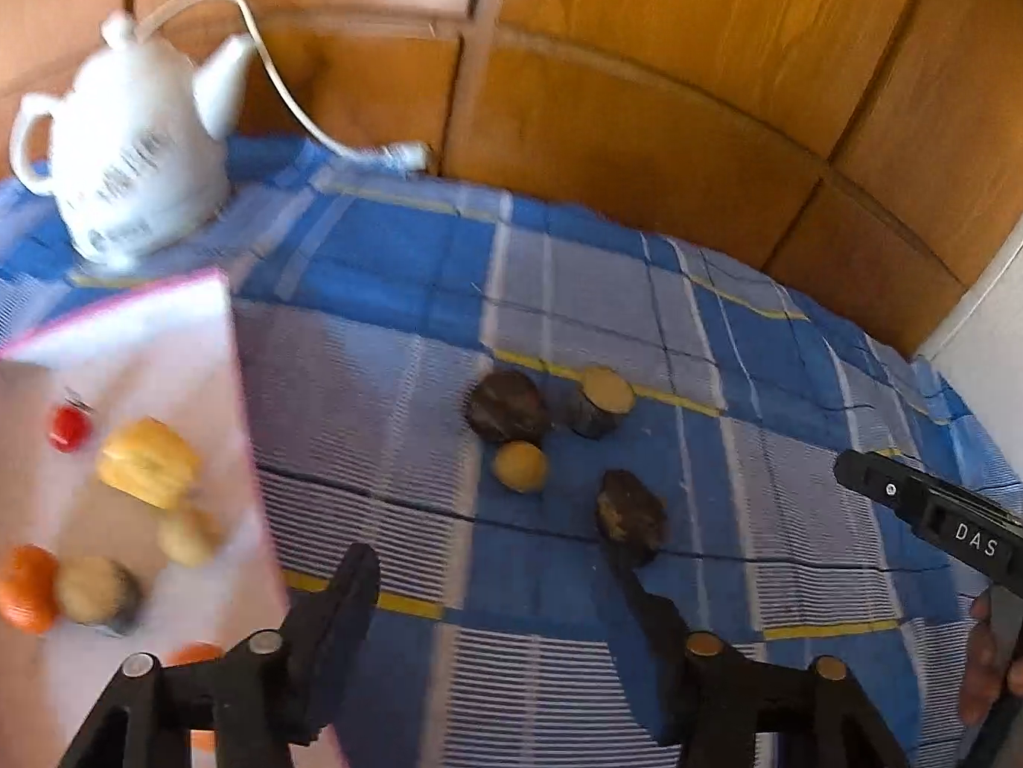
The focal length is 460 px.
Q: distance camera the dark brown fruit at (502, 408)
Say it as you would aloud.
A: twenty-two centimetres
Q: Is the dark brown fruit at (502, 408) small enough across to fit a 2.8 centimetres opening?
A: nope
